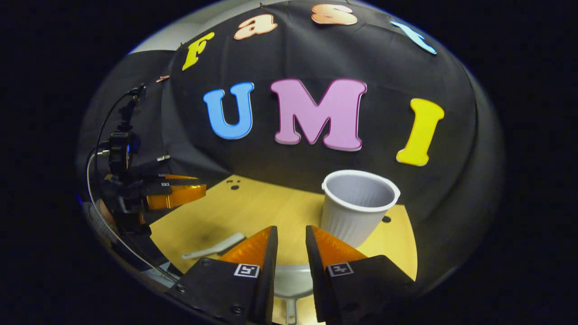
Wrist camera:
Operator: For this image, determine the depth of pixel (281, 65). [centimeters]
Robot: 41.2
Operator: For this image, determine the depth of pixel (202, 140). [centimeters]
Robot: 73.6
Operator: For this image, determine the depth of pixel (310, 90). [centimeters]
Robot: 43.6
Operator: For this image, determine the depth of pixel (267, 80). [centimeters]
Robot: 46.5
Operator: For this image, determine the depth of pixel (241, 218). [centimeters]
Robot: 51.2
